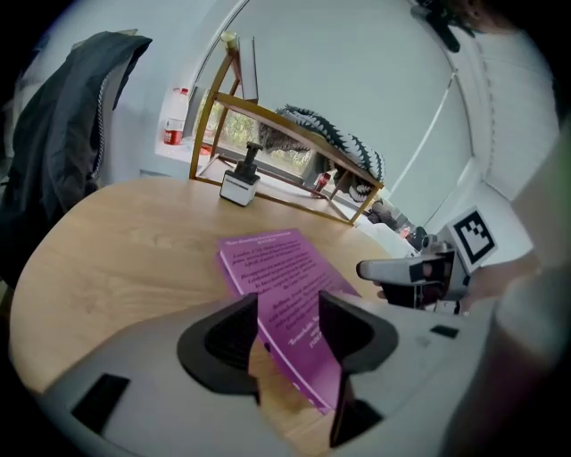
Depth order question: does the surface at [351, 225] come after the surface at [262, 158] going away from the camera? no
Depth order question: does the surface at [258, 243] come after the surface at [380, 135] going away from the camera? no
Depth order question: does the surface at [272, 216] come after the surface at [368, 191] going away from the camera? no
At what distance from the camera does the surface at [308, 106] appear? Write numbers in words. twenty-four inches
